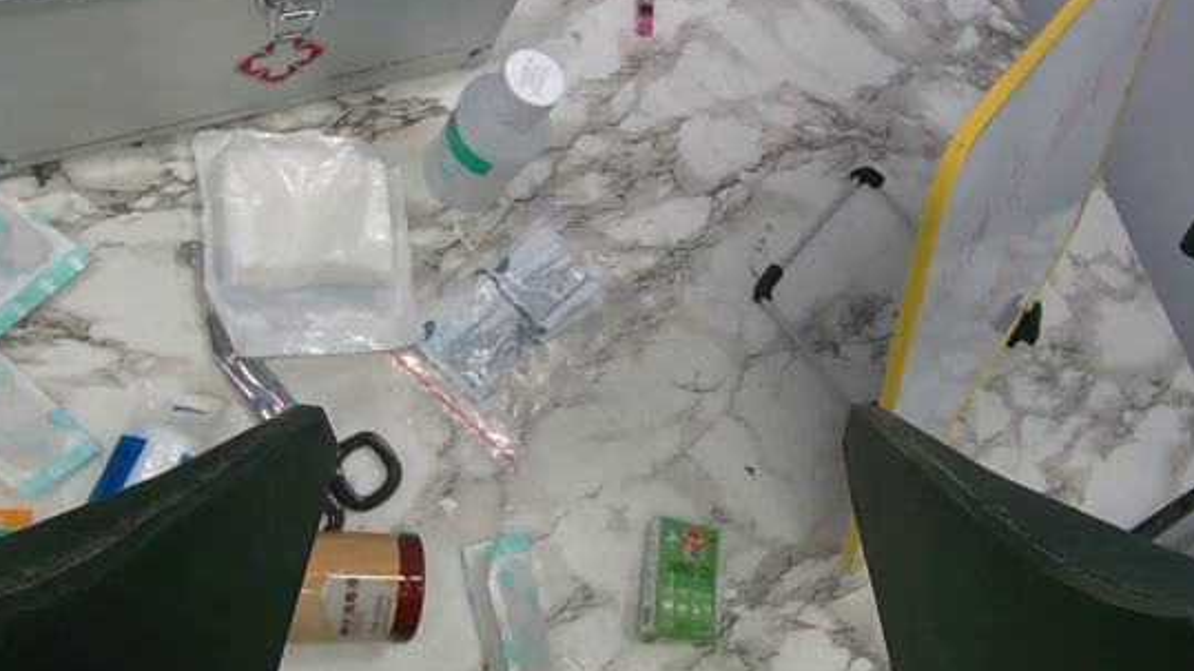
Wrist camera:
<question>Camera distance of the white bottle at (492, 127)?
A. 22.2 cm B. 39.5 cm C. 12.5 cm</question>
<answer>B.</answer>
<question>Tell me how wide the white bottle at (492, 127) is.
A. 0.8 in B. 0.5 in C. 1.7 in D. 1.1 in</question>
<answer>C.</answer>
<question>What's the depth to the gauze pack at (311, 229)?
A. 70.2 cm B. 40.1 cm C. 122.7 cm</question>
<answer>B.</answer>
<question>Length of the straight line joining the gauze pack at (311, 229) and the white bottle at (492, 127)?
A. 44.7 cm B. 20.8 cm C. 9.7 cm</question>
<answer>C.</answer>
